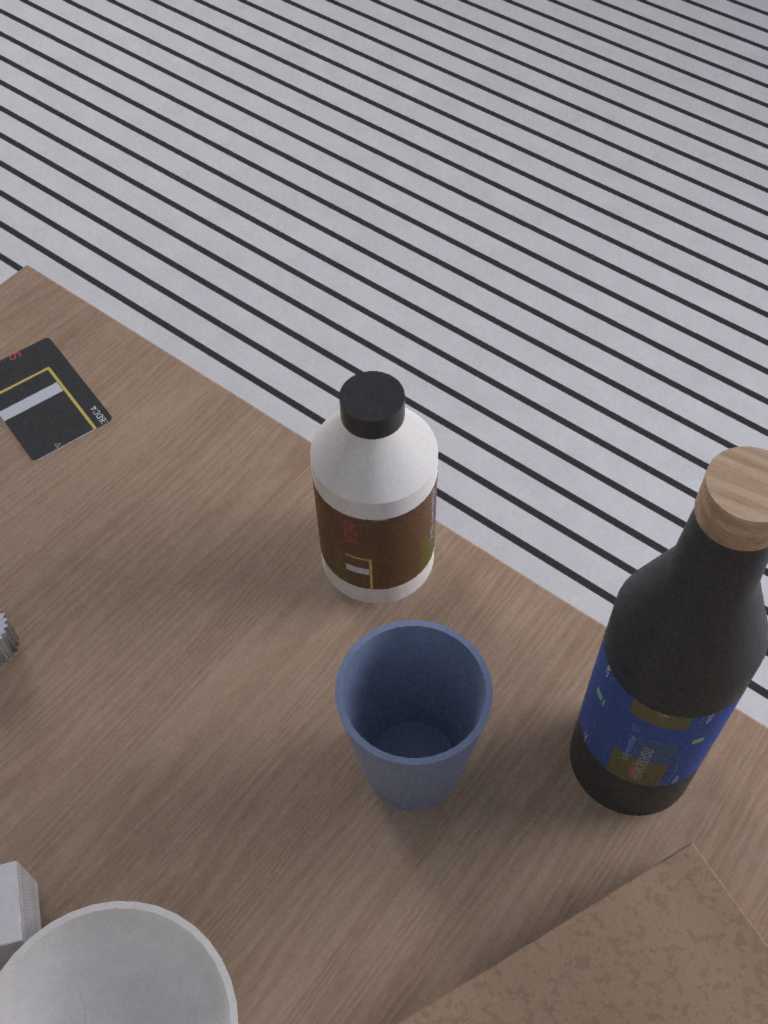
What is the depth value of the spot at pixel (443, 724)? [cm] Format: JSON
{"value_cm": 54.1}
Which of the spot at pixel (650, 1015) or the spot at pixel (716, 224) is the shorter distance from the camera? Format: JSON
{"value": "spot at pixel (650, 1015)"}
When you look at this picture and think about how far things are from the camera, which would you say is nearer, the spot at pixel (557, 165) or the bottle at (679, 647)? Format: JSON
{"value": "bottle at (679, 647)"}
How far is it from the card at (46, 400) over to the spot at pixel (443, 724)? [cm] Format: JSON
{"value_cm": 32.4}
